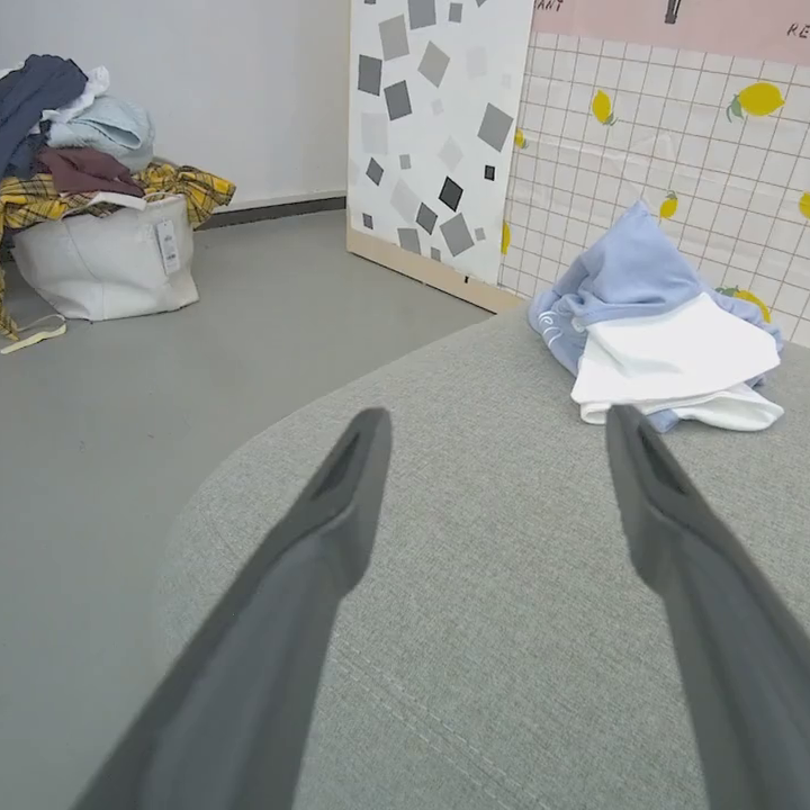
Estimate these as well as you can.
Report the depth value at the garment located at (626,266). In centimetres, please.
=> 36.1 centimetres
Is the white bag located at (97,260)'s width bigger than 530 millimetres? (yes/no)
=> no
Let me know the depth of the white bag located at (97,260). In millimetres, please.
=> 1087 millimetres
